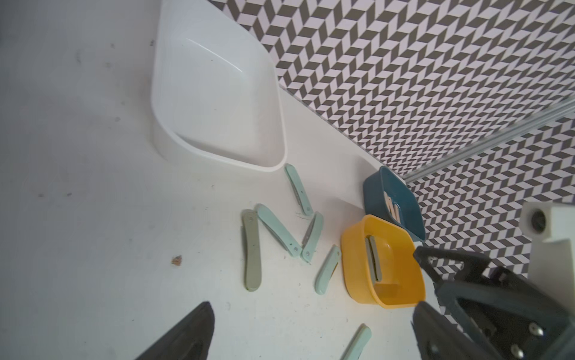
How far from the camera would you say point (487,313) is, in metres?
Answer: 0.171 metres from the camera.
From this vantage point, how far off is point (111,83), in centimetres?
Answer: 23.5 centimetres from the camera.
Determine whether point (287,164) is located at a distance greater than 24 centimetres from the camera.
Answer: yes
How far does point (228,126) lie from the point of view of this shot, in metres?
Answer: The depth is 0.329 metres.
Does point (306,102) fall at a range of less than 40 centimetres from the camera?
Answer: no
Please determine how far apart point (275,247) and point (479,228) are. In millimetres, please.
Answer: Roughly 787 millimetres in a straight line.
